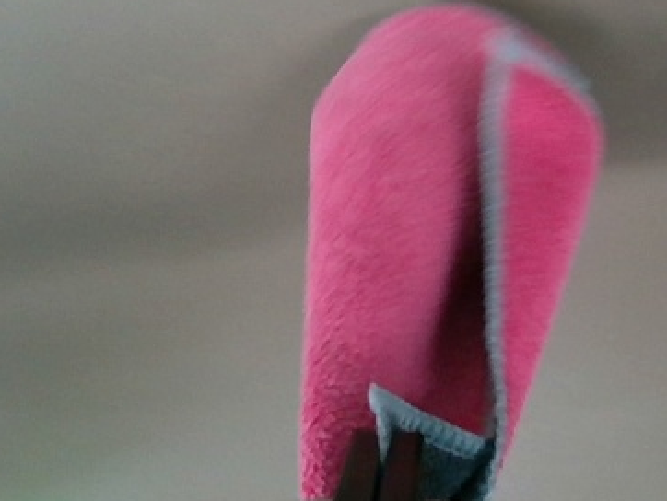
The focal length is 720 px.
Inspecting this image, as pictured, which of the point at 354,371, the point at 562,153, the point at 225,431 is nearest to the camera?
the point at 354,371

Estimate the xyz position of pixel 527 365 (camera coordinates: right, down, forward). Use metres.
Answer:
(0.050, 0.030, 0.179)

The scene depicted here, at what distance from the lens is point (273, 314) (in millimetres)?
475

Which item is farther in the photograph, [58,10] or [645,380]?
[645,380]

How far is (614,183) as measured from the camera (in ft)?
1.206

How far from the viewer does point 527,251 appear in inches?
7.62

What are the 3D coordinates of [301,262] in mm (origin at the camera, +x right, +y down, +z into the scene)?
(-18, 7, 445)

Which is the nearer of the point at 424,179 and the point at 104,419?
the point at 424,179

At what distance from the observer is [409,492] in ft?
0.438

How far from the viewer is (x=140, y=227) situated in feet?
1.492

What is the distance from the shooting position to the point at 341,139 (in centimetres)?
22.9

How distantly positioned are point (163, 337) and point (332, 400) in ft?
1.170

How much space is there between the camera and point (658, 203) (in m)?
0.368

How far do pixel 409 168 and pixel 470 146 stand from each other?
2.3 cm

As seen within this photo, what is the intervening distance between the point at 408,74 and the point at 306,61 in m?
0.130

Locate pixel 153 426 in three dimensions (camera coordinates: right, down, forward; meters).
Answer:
(-0.133, 0.132, 0.569)

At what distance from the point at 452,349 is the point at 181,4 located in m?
0.258

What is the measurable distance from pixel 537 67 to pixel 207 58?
18.1 cm

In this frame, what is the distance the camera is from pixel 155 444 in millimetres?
582

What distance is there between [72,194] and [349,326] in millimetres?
318

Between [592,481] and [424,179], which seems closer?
[424,179]

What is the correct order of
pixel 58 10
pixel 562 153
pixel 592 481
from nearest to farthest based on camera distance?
1. pixel 562 153
2. pixel 58 10
3. pixel 592 481

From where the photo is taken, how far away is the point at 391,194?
20.3 cm
